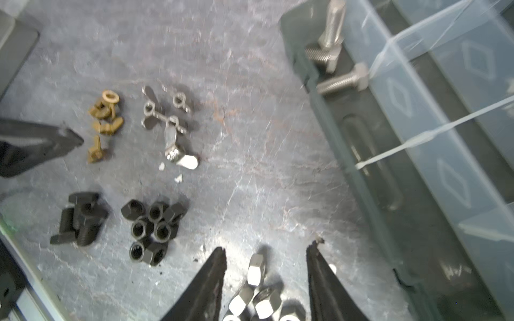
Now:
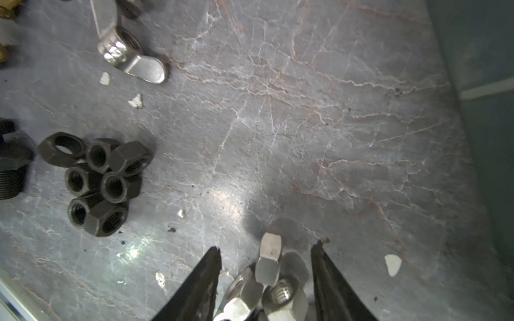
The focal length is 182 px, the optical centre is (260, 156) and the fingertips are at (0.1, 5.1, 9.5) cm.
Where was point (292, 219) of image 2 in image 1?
[270, 246]
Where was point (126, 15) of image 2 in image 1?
[178, 134]
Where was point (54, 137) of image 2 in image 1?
[130, 202]
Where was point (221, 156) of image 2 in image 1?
[227, 209]
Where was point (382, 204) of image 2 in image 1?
[320, 232]
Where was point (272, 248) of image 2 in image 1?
[257, 261]
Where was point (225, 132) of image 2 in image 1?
[230, 194]
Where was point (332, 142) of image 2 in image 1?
[289, 197]
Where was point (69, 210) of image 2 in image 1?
[130, 249]
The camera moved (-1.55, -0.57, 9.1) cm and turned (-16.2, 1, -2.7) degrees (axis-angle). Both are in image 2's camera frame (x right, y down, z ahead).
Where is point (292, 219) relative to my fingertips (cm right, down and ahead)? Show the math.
Match in image 1: (270, 246)
Lens distortion: small, but non-square pixels can throw off triangulation
Estimated depth ≈ 11.4 cm
Right of the camera ≈ 2.0 cm
Down from the camera ≈ 3.7 cm
Offset = (right, down, depth) - fingertips = (2.0, 3.7, 11.4) - (0.1, 5.1, 9.5) = (1.9, -1.4, 1.9) cm
Between the fingers? no
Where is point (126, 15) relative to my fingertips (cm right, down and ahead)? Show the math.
Match in image 1: (178, 134)
Lens distortion: small, but non-square pixels can throw off triangulation
Estimated depth ≈ 12.0 cm
Right of the camera ≈ -8.9 cm
Down from the camera ≈ -8.7 cm
Offset = (right, down, depth) - fingertips = (-8.9, -8.7, 12.0) - (0.1, 5.1, 9.5) = (-9.0, -13.8, 2.5) cm
Between the fingers? no
